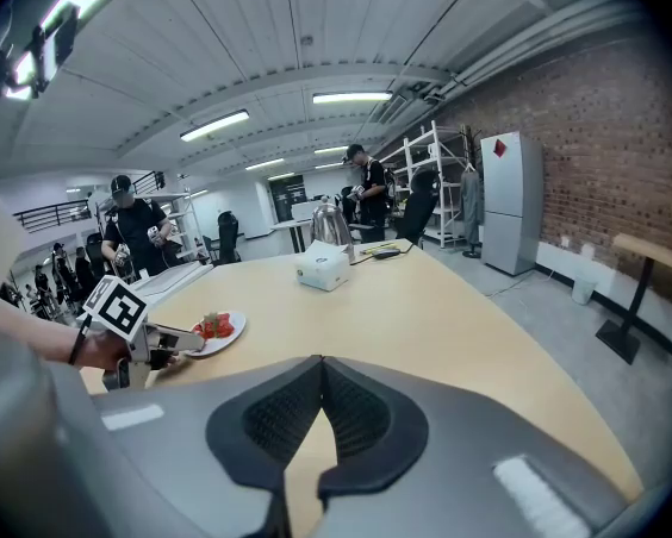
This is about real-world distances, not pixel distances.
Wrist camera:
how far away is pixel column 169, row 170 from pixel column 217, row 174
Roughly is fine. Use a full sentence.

In the real scene, pixel column 217, row 174 and pixel column 169, row 170 are separated by 1.3 m, point to point.

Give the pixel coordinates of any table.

column 445, row 317

